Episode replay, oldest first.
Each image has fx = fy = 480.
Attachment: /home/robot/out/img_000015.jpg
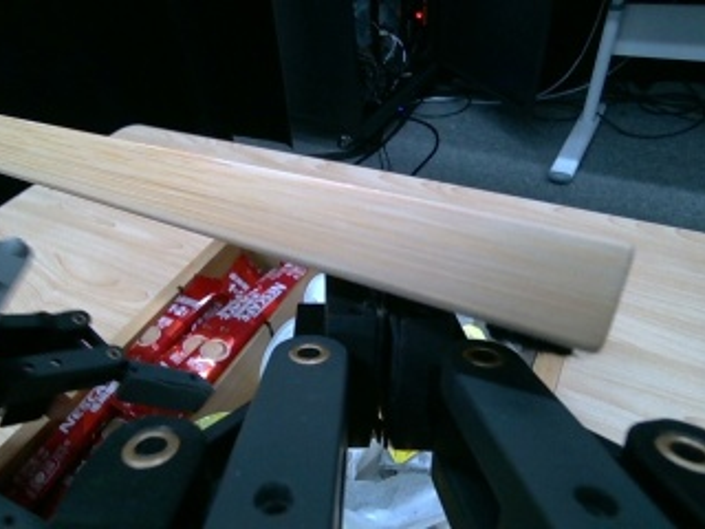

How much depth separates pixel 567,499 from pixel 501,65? It's 1550 millimetres deeper.
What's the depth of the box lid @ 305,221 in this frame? 73 millimetres.
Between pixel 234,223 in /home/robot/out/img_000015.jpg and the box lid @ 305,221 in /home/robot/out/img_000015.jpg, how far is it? roughly 13 millimetres
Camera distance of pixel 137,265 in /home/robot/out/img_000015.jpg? The depth is 436 millimetres.
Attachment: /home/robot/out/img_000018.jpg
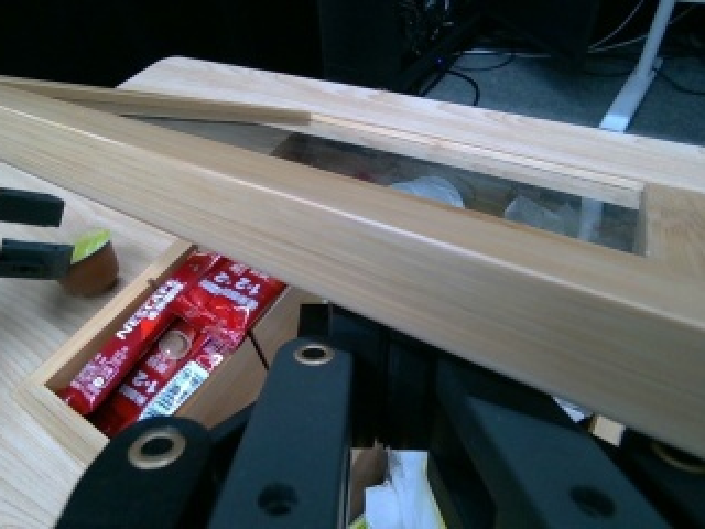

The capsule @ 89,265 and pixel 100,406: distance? I'd say 133 millimetres.
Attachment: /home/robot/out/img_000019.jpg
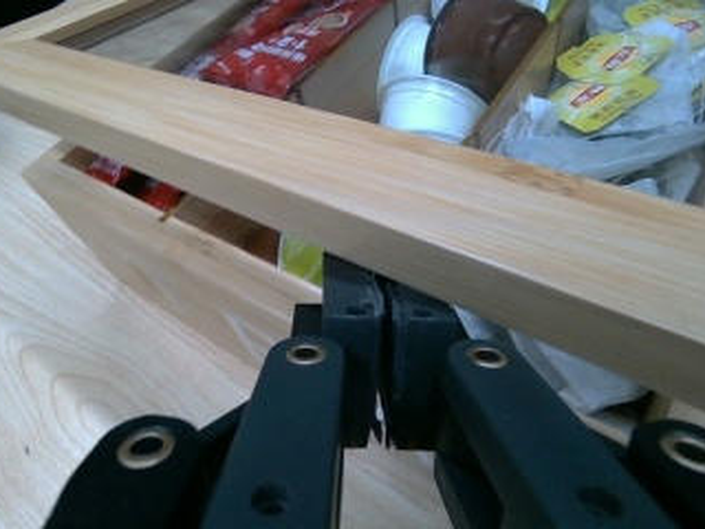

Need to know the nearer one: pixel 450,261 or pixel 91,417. Going with pixel 450,261.
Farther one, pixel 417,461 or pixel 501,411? Pixel 417,461 is further.
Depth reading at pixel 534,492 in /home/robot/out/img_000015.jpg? Close to 49 millimetres.
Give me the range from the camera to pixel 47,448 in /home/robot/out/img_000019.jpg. About 188 millimetres.
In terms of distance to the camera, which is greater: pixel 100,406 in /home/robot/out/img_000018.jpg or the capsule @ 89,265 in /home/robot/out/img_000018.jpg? The capsule @ 89,265 in /home/robot/out/img_000018.jpg, it's more distant.
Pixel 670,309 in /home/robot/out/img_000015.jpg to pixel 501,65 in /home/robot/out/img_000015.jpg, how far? Roughly 1465 millimetres in a straight line.
